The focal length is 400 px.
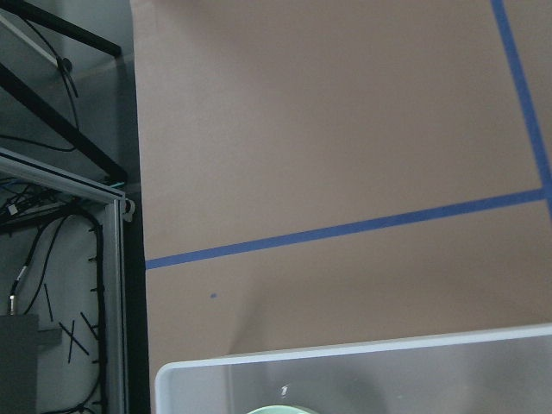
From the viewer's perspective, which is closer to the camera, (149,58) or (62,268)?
(149,58)

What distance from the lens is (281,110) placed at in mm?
429

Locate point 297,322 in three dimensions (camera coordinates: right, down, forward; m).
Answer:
(0.021, 0.108, 0.384)

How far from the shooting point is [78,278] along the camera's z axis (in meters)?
1.357

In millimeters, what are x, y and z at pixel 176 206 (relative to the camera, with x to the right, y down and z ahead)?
(-111, -3, 446)

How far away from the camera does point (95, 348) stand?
1284mm

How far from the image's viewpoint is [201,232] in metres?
0.431

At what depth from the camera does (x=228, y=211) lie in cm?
42.7

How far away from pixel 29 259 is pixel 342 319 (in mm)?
1412

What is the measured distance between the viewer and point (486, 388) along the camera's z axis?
12.89 inches

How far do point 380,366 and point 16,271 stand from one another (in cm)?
149.4

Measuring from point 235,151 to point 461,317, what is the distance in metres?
0.272

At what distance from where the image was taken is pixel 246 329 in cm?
39.8

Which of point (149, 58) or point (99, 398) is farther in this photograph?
point (99, 398)

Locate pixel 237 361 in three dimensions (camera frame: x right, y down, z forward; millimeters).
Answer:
(-28, 110, 290)

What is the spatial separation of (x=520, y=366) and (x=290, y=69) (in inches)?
13.87

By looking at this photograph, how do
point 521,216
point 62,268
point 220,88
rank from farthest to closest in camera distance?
point 62,268 → point 220,88 → point 521,216

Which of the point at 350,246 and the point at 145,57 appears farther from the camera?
the point at 145,57

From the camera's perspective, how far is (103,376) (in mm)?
1246

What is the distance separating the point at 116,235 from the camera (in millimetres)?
1339

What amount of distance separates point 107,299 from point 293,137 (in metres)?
1.109

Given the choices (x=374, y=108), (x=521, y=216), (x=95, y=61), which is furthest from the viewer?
(x=95, y=61)

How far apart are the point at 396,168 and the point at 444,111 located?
70 millimetres
